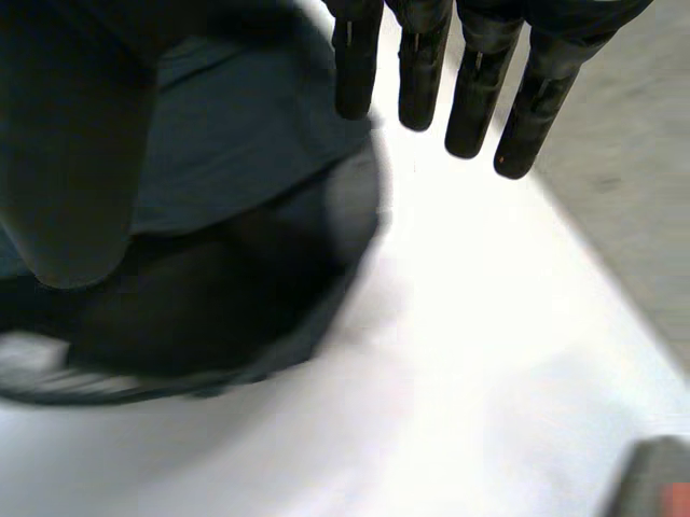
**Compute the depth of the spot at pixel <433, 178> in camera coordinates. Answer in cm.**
47.5cm.

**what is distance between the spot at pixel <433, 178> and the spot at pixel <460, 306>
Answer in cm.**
16.2cm.

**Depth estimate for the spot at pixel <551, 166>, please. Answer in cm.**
65.7cm.

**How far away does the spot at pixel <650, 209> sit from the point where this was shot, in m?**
0.580m.

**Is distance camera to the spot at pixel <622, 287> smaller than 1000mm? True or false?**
True.

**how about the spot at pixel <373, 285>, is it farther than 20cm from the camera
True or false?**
True.

